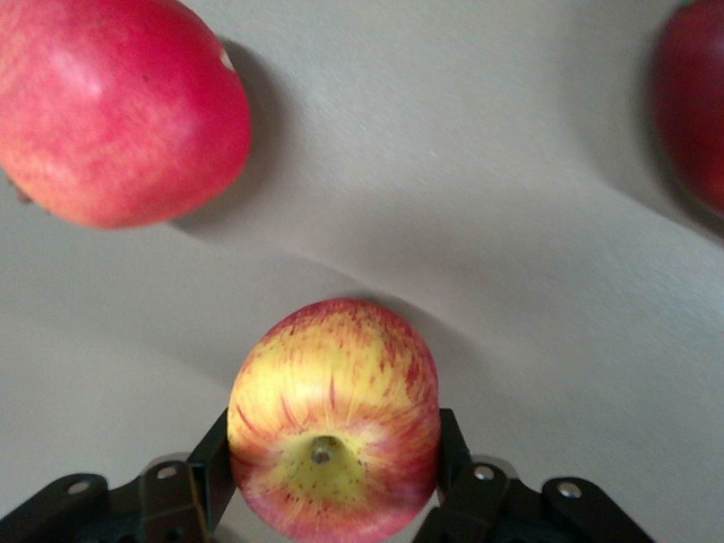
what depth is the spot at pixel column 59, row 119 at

Approx. 11.2 centimeters

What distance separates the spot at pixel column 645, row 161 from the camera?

Approx. 15.9 centimeters

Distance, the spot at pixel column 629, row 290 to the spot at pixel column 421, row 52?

Approx. 12.1 centimeters

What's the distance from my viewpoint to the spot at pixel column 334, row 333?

Approx. 12.6 centimeters

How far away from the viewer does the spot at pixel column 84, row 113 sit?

Approx. 11.1 centimeters

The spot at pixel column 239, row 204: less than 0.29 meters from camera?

Yes

